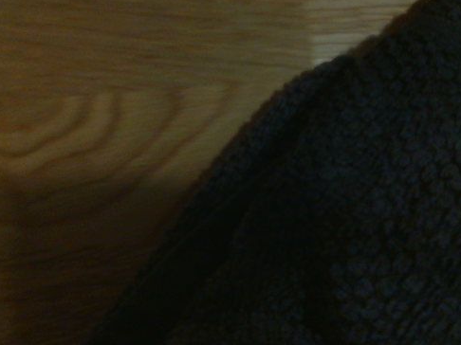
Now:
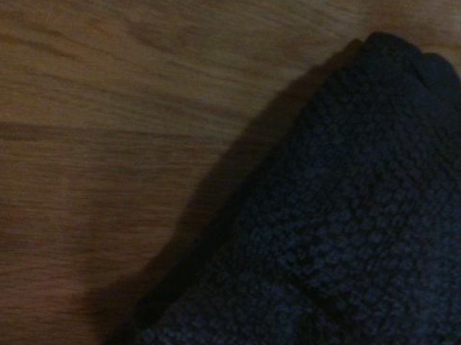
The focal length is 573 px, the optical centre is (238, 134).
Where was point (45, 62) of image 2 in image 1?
out of view
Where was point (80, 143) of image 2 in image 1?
out of view
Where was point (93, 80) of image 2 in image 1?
out of view
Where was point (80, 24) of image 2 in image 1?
out of view
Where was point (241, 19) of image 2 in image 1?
out of view
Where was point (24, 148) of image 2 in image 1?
out of view
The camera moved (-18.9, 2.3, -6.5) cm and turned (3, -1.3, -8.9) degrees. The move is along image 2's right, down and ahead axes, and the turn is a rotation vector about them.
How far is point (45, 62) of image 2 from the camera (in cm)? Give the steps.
Same point in image 1: out of view, so can't triangulate
Depth ≈ 24.6 cm
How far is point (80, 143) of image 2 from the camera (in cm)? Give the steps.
Same point in image 1: out of view, so can't triangulate
Depth ≈ 24.2 cm
